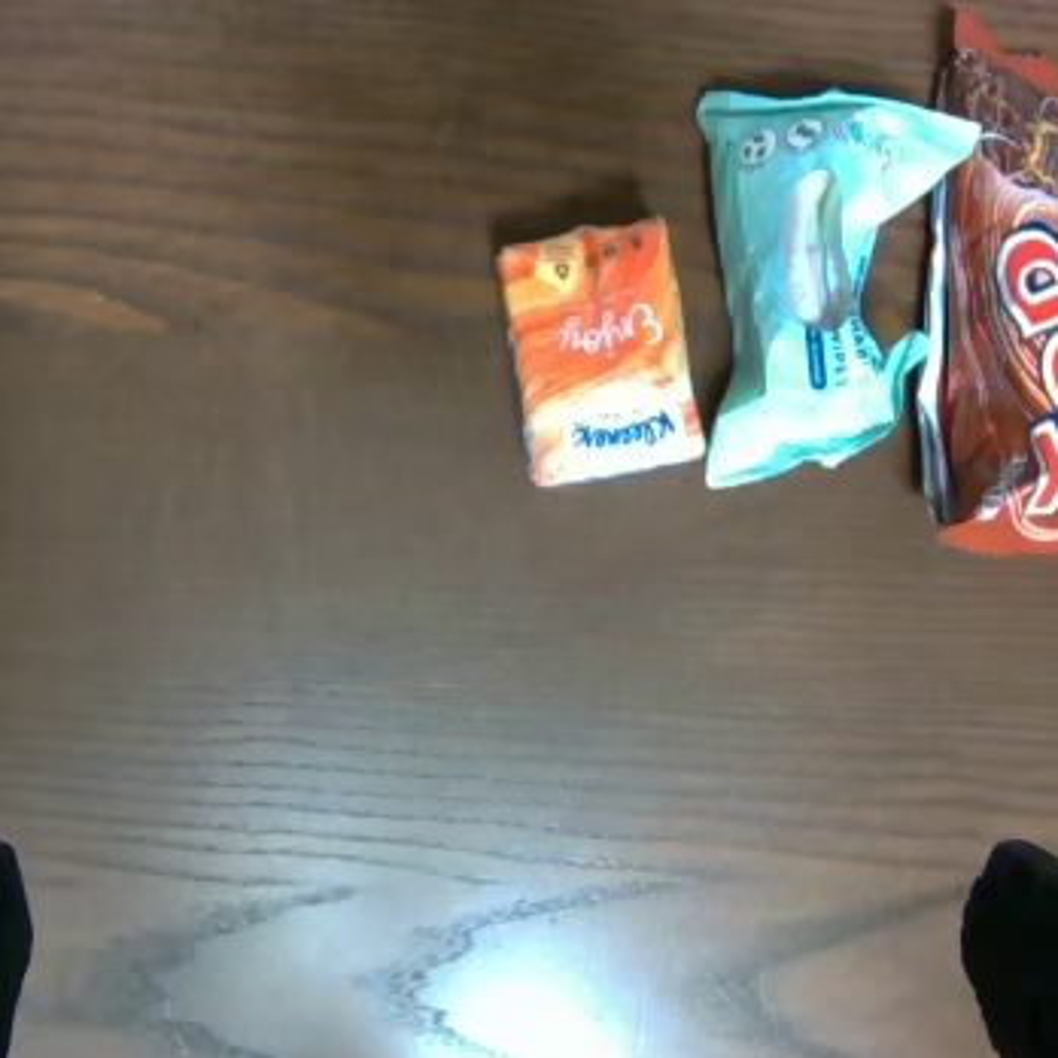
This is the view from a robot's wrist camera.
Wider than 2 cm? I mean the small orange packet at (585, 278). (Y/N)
Y
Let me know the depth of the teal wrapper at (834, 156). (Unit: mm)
The teal wrapper at (834, 156) sits about 284 mm away.
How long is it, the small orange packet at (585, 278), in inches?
Maybe 2.9 in.
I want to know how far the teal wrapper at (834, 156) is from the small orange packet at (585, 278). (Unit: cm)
I get 7.9 cm.
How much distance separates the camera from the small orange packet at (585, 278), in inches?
Roughly 11.6 in.
